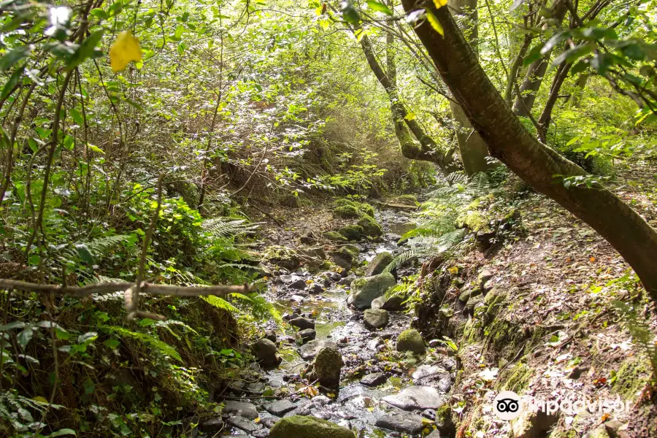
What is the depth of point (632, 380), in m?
2.486
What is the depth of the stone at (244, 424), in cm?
397.5
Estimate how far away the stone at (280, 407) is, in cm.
432.4
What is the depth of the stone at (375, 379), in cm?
487.5
